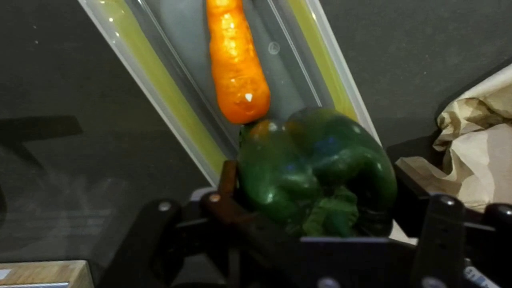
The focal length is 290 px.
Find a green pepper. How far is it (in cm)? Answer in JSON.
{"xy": [317, 180], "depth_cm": 12.2}
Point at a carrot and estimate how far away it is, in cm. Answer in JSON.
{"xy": [242, 90], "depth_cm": 20.1}
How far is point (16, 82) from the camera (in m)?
0.233
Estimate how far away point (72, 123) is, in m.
0.248
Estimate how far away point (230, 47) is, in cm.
19.4
